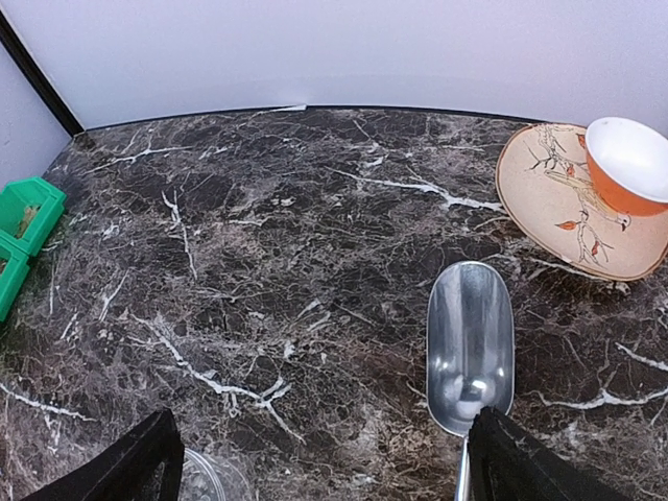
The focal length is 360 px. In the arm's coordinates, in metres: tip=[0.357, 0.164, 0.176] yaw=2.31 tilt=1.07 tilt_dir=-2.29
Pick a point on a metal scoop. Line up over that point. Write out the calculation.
Metal scoop: at (470, 313)
Where the gripper would land: (374, 454)
Gap right in the image: about 0.073 m
Gap up in the image: about 0.081 m
Image right, in the arm's axes = (cos(yaw), sin(yaw)) = (cos(2.31), sin(2.31)) = (-0.674, 0.739)
Image up, in the arm's axes = (-sin(yaw), cos(yaw)) = (-0.739, -0.674)
Move = gap right * image right + gap up * image up = 0.073 * (-0.674, 0.739) + 0.081 * (-0.739, -0.674) = (-0.109, -0.001) m
Goal = tip + move = (0.357, 0.164) + (-0.109, -0.001) = (0.248, 0.163) m
Length of the move = sqrt((-0.109)^2 + (-0.001)^2) = 0.109 m
Lined up before moving (within 0.02 m)? 0.109 >= 0.02, so no
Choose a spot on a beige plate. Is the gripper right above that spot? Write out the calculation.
Beige plate: at (548, 197)
Where the gripper would land: (374, 454)
Gap right in the image: about 0.191 m
Gap up in the image: about 0.202 m
Image right, in the arm's axes = (cos(yaw), sin(yaw)) = (cos(2.31), sin(2.31)) = (-0.674, 0.739)
Image up, in the arm's axes = (-sin(yaw), cos(yaw)) = (-0.739, -0.674)
Move = gap right * image right + gap up * image up = 0.191 * (-0.674, 0.739) + 0.202 * (-0.739, -0.674) = (-0.278, 0.005) m
Goal = tip + move = (0.357, 0.164) + (-0.278, 0.005) = (0.079, 0.169) m
Length of the move = sqrt((-0.278)^2 + 0.005^2) = 0.278 m
Lined up (within 0.02 m)? 0.278 >= 0.02, so no
